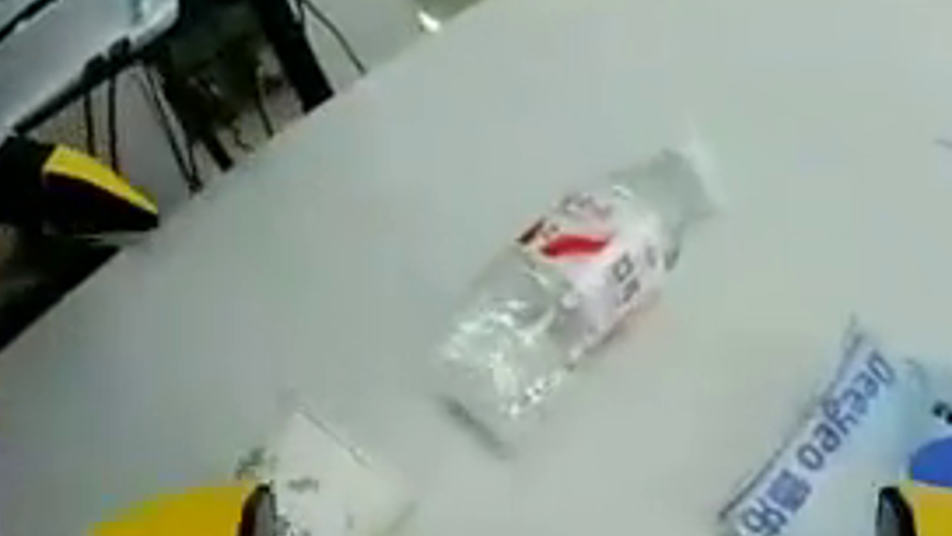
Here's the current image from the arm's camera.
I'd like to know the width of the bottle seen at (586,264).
6.0 cm
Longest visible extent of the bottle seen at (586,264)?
16.7 cm
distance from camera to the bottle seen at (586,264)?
31.7 cm
